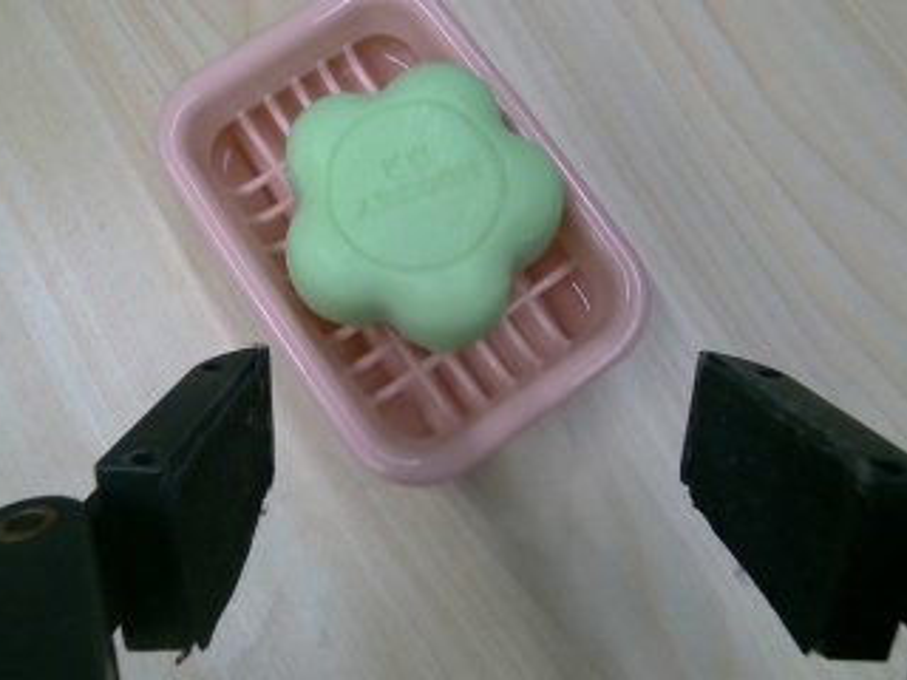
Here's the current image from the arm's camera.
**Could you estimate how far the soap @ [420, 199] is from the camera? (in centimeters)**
12.8 cm.

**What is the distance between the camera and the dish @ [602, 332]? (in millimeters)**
145 mm.

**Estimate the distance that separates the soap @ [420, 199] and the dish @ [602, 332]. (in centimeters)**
5.4 cm.

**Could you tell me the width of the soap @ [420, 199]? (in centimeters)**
5.8 cm.

